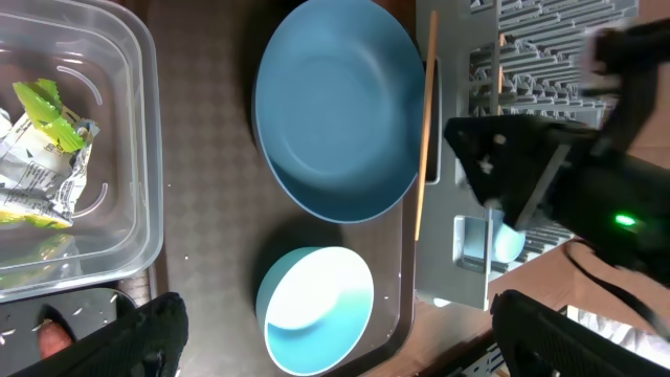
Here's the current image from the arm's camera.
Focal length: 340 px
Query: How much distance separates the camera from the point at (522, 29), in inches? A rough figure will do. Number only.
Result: 21
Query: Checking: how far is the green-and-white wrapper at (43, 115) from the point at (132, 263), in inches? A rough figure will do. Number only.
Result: 4
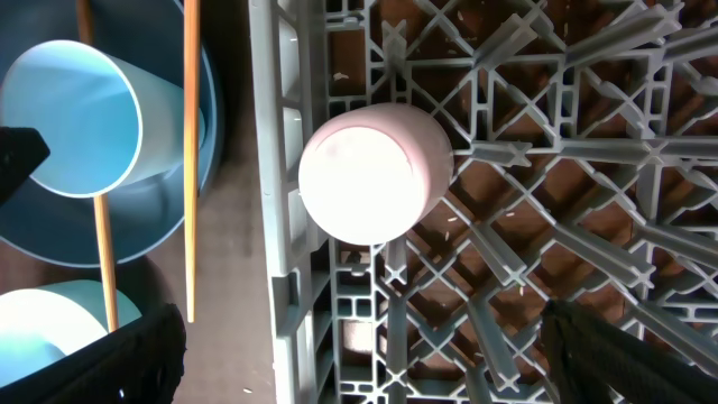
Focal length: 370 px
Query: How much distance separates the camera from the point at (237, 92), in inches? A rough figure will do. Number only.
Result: 10
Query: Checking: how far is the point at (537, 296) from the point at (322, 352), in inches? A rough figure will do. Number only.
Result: 6
